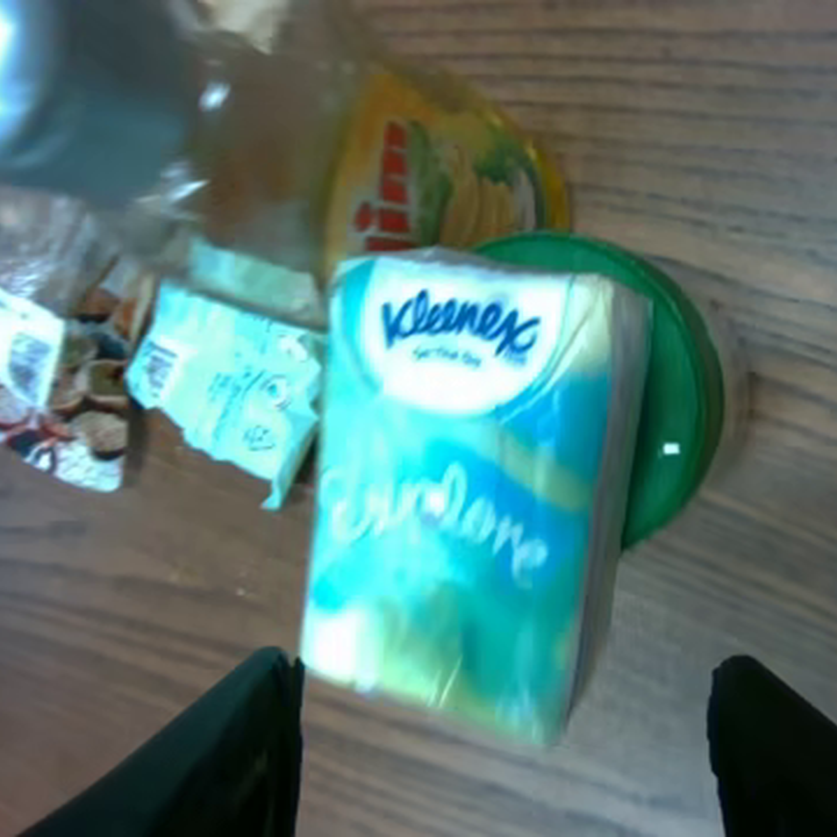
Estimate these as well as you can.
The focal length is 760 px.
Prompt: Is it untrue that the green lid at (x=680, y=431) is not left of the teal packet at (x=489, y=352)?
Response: no

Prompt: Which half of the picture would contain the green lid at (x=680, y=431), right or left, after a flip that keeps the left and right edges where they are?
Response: right

